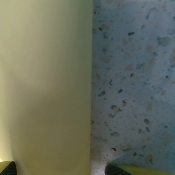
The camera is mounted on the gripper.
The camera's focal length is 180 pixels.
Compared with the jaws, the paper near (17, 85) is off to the left.
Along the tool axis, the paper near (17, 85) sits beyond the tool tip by 0.7 cm.
